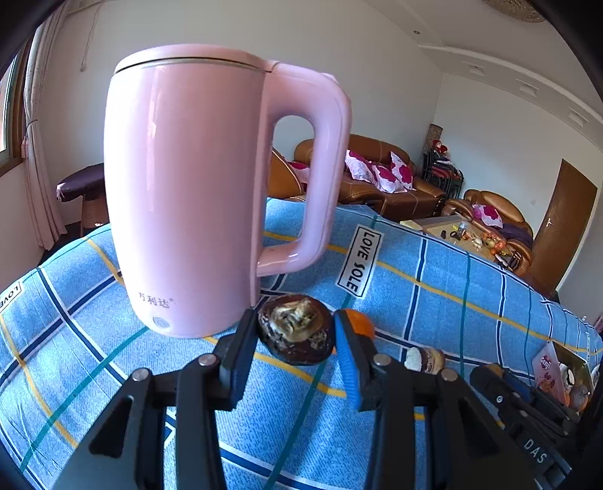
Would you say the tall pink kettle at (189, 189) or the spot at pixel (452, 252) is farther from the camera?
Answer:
the spot at pixel (452, 252)
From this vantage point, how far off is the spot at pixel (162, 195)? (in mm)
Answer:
113 mm
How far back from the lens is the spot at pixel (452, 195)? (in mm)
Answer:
3141 mm
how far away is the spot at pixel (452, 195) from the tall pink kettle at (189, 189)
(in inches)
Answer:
165.6 in
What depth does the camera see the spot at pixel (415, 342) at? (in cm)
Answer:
20.9 cm
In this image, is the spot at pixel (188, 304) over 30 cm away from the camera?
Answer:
no
